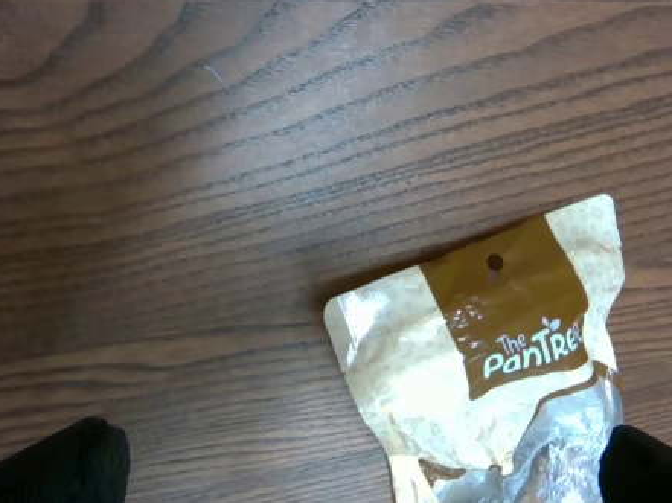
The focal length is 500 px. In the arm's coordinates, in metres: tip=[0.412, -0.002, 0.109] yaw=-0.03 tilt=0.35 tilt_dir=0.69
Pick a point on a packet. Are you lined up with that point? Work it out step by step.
Packet: pixel (470, 337)
Going straight down, the gripper lands at: (280, 292)
Offset right in the picture ≈ 0.068 m
Offset up in the picture ≈ -0.013 m
Picture right, in the arm's axes = (cos(yaw), sin(yaw)) = (cos(-0.03), sin(-0.03)) = (1.000, -0.030)
Picture up, in the arm's axes = (-sin(yaw), cos(yaw)) = (0.030, 1.000)
Move = offset right · picture right + offset up · picture up = 0.068 · (1.000, -0.030) + (-0.013) · (0.030, 1.000) = (0.068, -0.015) m
New position = tip + move = (0.412, -0.002) + (0.068, -0.015) = (0.480, -0.017) m
Length of the move = √(0.068² + (-0.015)²) = 0.070 m
Lined up (within 0.02 m)? 0.070 ≥ 0.02, so no
